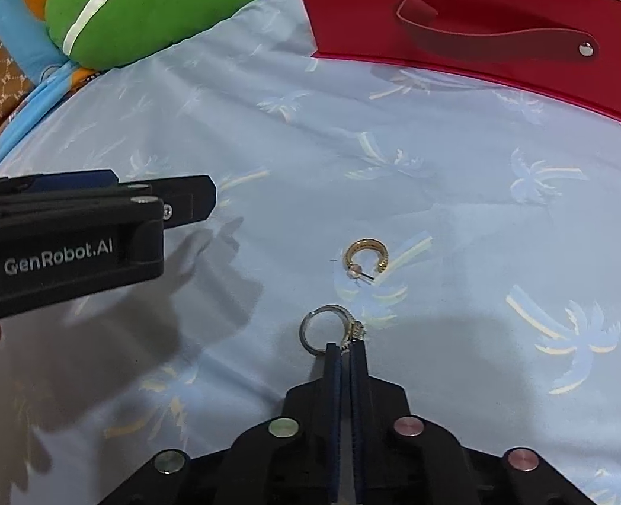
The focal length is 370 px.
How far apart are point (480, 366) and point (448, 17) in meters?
0.23

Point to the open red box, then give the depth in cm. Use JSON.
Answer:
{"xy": [510, 45], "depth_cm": 18.0}

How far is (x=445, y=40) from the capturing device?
0.19m

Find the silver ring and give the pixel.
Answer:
(321, 329)

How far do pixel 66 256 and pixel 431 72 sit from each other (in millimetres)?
266

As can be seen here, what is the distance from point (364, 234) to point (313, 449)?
0.10 meters

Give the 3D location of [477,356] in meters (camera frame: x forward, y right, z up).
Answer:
(0.117, 0.059, -0.037)

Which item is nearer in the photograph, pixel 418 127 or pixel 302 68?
pixel 418 127

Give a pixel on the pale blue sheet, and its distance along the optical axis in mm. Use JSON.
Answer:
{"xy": [521, 235], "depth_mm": 144}

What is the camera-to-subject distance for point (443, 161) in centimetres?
18.2

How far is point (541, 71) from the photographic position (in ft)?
0.66

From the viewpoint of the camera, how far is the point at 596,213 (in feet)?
0.46

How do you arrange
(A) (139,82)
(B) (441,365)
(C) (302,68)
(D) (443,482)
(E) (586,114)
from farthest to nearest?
(A) (139,82) > (C) (302,68) > (E) (586,114) > (B) (441,365) > (D) (443,482)

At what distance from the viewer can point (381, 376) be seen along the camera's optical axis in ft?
0.40

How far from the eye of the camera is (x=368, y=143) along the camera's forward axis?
0.20 m

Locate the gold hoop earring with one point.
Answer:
[367,257]

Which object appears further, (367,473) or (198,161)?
(198,161)

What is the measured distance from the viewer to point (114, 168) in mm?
252

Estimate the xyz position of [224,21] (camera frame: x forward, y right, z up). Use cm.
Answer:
(43.5, -12.9, 32.4)

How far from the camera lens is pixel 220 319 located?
14.9 cm

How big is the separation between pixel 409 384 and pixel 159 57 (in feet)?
1.64
